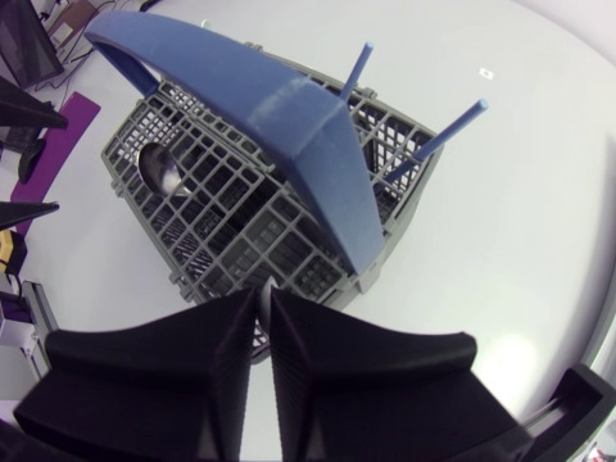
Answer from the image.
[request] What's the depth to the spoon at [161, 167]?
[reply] Roughly 6.1 in.
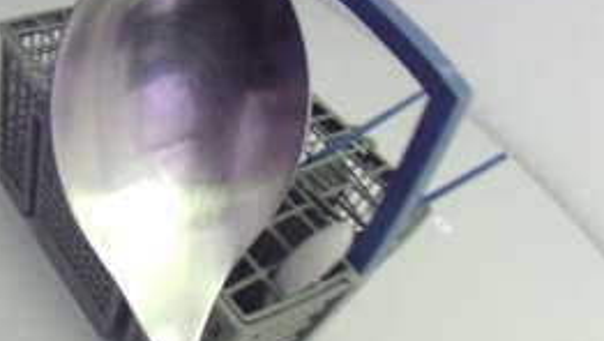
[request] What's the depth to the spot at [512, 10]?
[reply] Roughly 25.7 in.
